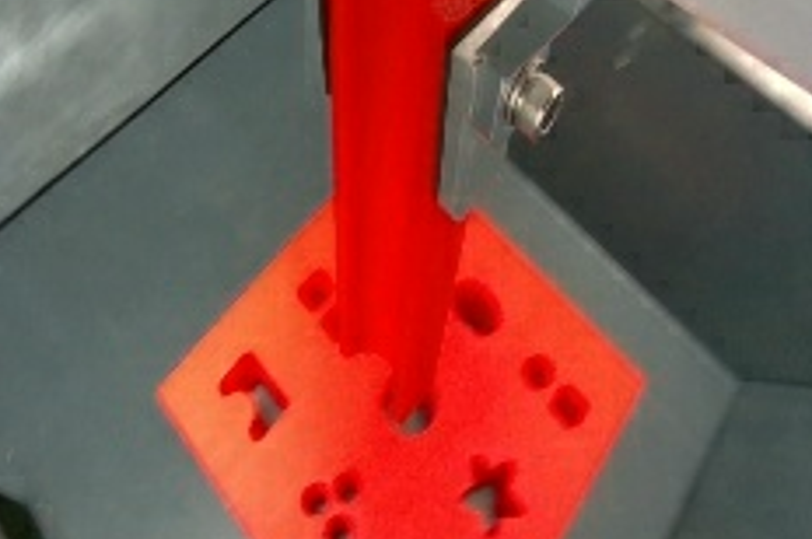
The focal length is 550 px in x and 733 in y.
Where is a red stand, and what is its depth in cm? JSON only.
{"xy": [519, 397], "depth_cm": 35.6}
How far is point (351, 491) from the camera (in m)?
0.348
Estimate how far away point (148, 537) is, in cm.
36.4
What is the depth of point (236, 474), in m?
0.333
